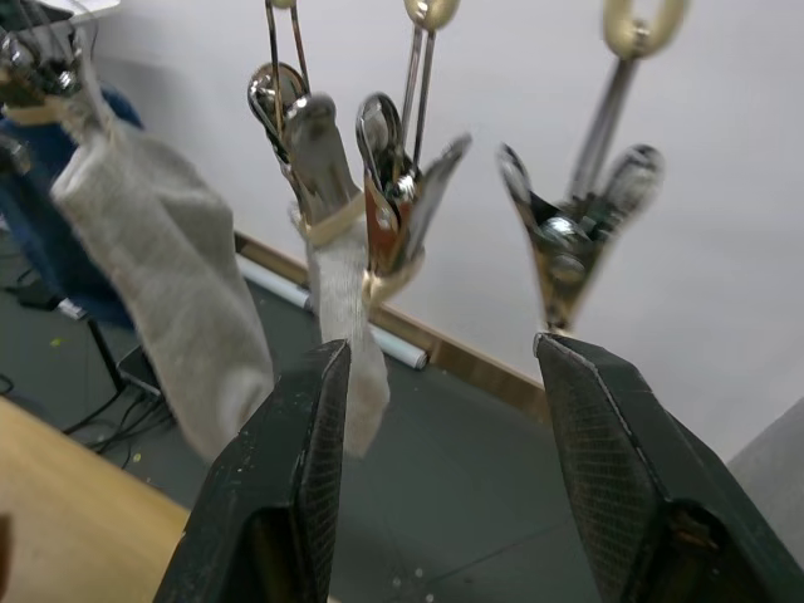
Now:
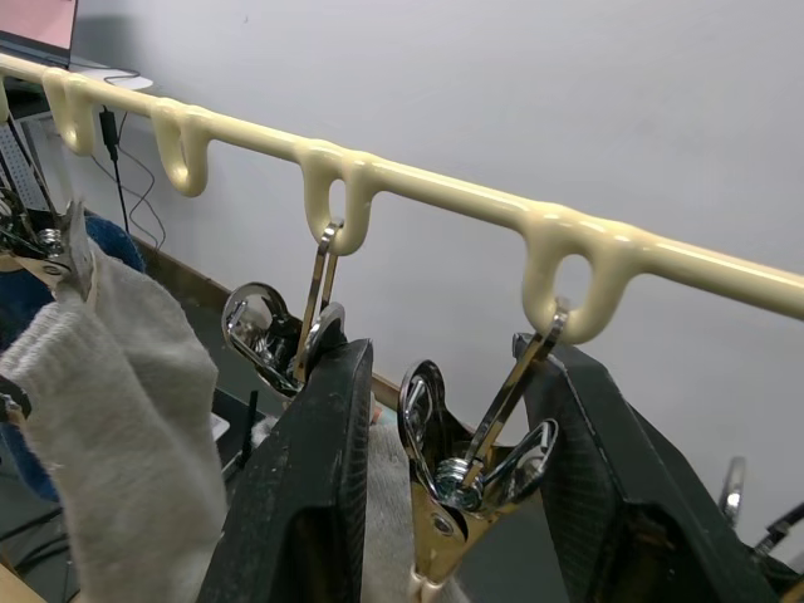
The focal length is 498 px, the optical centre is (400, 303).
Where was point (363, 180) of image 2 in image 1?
moved
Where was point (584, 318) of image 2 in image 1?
moved
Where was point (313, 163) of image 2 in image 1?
moved
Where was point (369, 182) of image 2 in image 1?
moved
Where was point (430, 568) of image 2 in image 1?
moved
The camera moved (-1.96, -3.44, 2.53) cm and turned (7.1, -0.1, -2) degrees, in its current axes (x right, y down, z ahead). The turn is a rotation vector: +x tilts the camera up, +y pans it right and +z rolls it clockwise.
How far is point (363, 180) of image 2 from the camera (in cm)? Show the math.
Match in image 1: it moved, so can't triangulate
Depth ≈ 8.5 cm
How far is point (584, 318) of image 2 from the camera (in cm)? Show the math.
Match in image 1: it moved, so can't triangulate
Depth ≈ 7.9 cm
